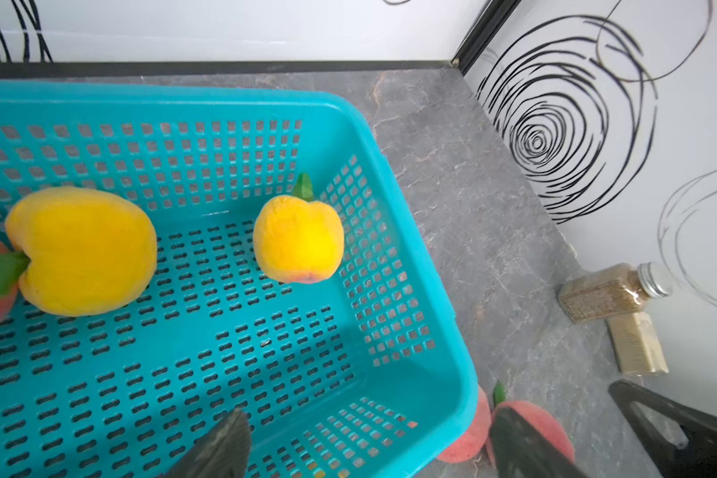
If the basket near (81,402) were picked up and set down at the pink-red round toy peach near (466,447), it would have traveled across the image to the right.
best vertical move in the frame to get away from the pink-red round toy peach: up
